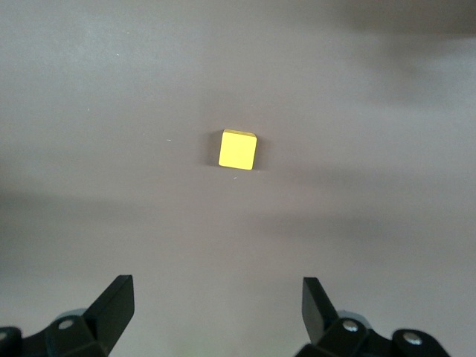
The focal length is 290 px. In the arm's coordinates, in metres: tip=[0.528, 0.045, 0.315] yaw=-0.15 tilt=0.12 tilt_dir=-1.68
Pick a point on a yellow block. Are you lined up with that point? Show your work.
Yellow block: at (239, 144)
Where the gripper would land: (230, 170)
Offset right in the image ~ 0.015 m
Offset up in the image ~ 0.049 m
Image right, in the arm's axes = (cos(yaw), sin(yaw)) = (cos(-0.15), sin(-0.15)) = (0.989, -0.149)
Image up, in the arm's axes = (-sin(yaw), cos(yaw)) = (0.149, 0.989)
Move = offset right * image right + offset up * image up = 0.015 * (0.989, -0.149) + 0.049 * (0.149, 0.989) = (0.022, 0.046) m
New position = tip + move = (0.528, 0.045) + (0.022, 0.046) = (0.550, 0.091) m
Length of the move = sqrt(0.022**2 + 0.046**2) = 0.051 m
Lined up (within 0.02 m)? 0.051 >= 0.02, so no
